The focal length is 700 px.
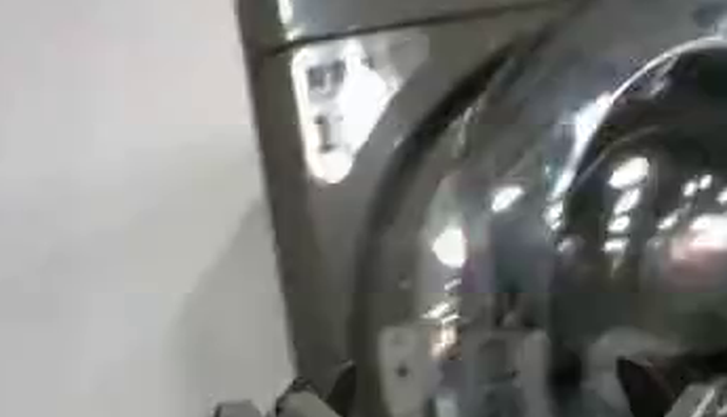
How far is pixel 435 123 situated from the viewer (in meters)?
0.600

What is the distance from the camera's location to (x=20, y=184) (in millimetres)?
1351

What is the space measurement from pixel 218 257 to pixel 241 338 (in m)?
0.152

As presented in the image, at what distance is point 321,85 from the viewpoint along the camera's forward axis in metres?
0.610

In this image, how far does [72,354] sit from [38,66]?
1.749 ft

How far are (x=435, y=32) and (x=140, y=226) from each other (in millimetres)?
884

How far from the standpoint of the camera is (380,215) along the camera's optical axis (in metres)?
0.602

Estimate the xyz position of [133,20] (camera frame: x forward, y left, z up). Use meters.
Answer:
(1.372, 0.424, 0.354)

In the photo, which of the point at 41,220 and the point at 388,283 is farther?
the point at 41,220

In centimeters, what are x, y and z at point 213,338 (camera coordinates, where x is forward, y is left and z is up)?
(130.7, 26.5, -23.5)

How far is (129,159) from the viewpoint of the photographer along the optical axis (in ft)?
4.419

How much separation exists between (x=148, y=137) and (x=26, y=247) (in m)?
0.290

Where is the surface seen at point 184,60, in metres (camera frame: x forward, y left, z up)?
(1.362, 0.330, 0.279)

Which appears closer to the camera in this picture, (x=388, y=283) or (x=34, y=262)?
(x=388, y=283)

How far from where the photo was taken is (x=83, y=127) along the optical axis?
135.6cm

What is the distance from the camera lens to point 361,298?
1.981 ft

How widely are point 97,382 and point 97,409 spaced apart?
0.048 m

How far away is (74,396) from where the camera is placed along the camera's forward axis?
1307mm

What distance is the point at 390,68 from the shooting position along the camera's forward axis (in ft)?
1.988

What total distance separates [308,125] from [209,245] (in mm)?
767
